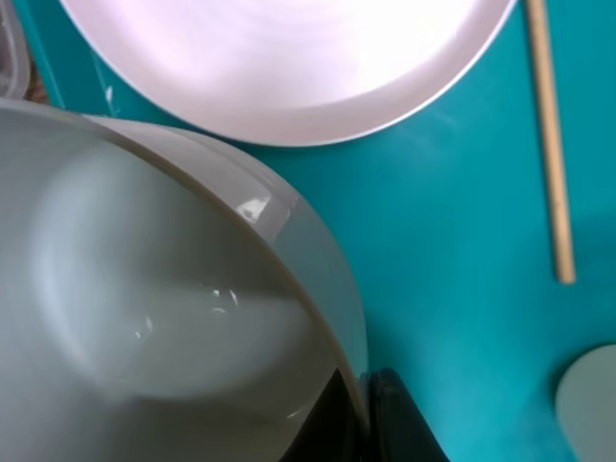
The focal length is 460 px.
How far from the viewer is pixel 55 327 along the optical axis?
0.493ft

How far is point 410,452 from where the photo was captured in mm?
59

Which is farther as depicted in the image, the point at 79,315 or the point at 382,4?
the point at 382,4

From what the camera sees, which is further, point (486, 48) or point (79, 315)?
point (486, 48)

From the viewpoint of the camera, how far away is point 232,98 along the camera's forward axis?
19.3 cm

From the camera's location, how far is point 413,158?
20.1 centimetres

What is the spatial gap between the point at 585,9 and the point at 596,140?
0.057m

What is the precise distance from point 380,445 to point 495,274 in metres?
0.165

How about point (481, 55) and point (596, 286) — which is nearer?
point (481, 55)

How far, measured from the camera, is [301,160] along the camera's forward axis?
205 mm

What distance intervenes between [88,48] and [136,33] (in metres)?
0.027

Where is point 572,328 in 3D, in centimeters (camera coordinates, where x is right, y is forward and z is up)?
(13.0, 21.1, -4.8)

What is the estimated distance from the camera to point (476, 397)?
0.728 ft

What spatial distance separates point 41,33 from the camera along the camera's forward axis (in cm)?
19.3

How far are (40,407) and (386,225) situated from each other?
141 millimetres

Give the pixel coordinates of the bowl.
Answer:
(127, 281)

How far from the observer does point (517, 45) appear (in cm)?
18.7

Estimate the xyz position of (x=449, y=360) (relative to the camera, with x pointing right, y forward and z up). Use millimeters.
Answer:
(70, 219, -64)
